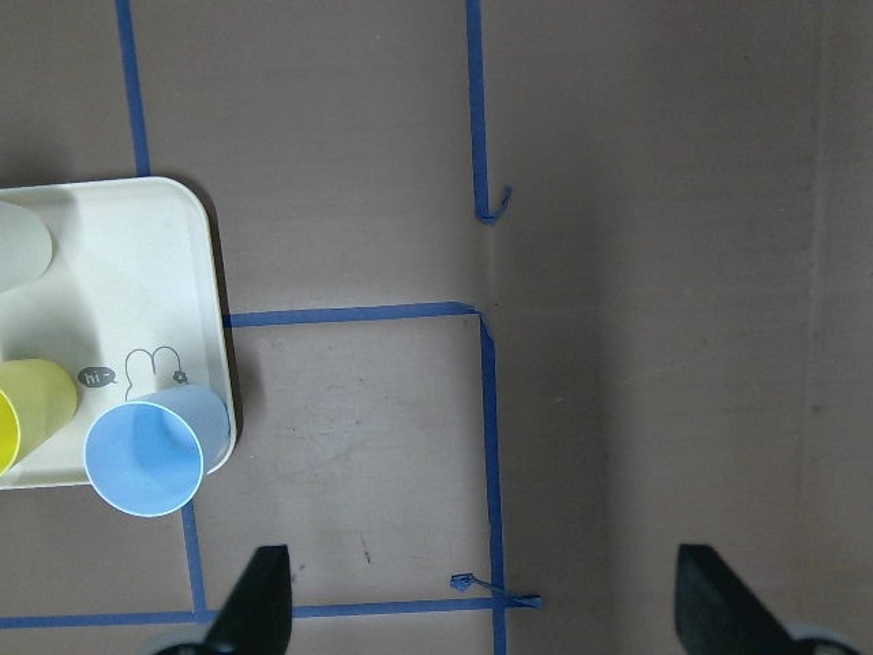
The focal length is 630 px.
What is the separation between the fingertips and the yellow cup?
roughly 389 mm
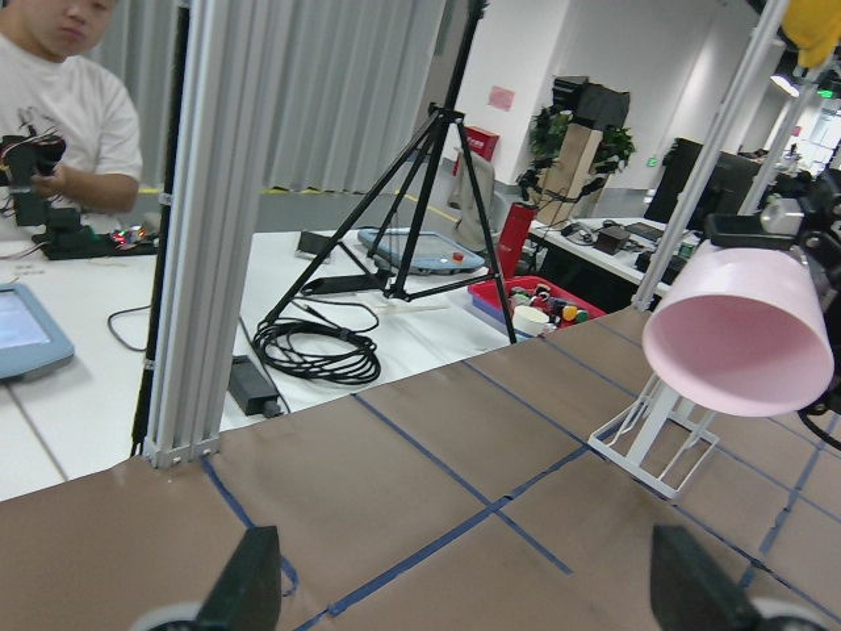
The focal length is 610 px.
What is the separation between the fingertips and the pink cup?
roughly 303 mm
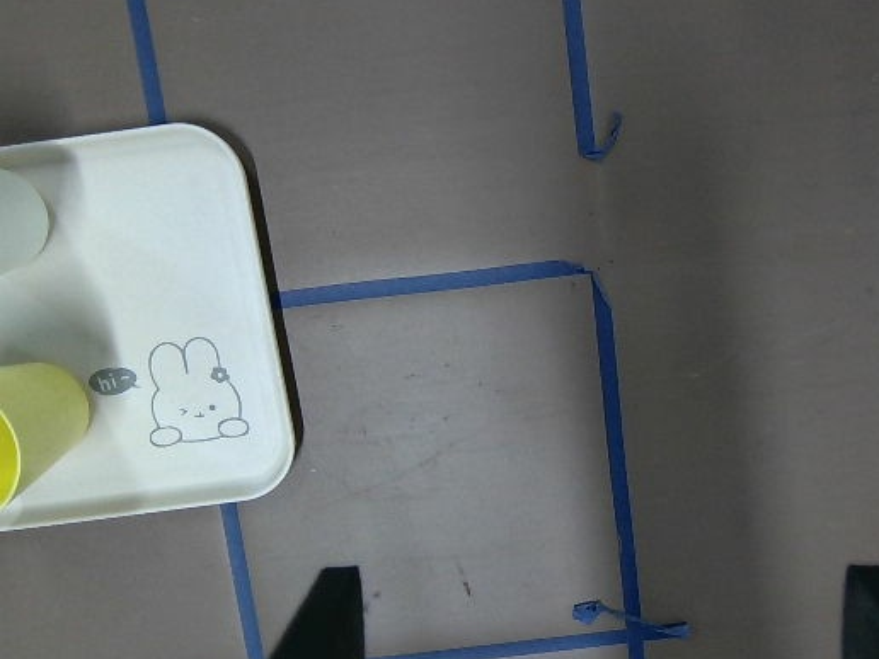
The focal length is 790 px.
What is the separation between the fingertips and the yellow cup?
roughly 391 mm
